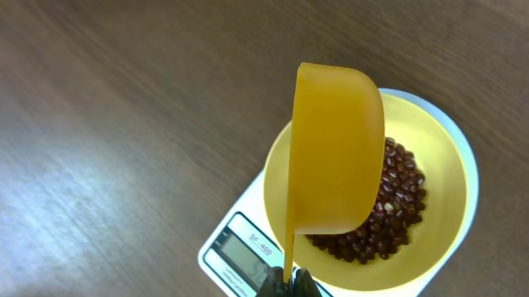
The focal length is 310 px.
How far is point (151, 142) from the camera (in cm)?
31.5
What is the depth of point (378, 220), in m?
0.211
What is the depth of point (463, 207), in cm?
16.9
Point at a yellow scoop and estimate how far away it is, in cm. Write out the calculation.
Location: (336, 148)
Opposite edges: (288, 171), (378, 186)
Apparent span = √((378 - 288)² + (186 - 171)²) = 91 px
Real span ≈ 3.1 cm
Depth = focal length · real span / apparent span = 310 · 3.1 / 91 = 10.6 cm
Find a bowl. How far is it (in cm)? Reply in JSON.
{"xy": [439, 248], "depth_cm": 17.5}
